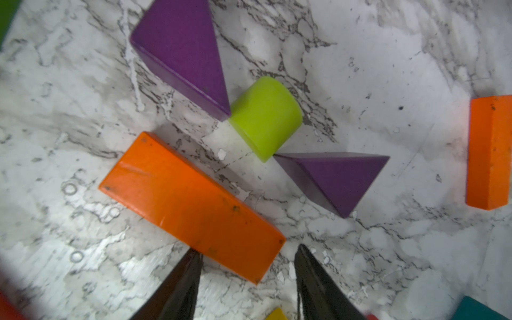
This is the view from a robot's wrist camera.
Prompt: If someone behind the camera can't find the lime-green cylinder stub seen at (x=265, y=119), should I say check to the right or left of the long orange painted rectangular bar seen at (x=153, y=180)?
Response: right

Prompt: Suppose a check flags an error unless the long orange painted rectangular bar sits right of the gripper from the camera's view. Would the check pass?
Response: no

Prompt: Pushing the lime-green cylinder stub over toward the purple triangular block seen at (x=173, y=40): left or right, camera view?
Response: left

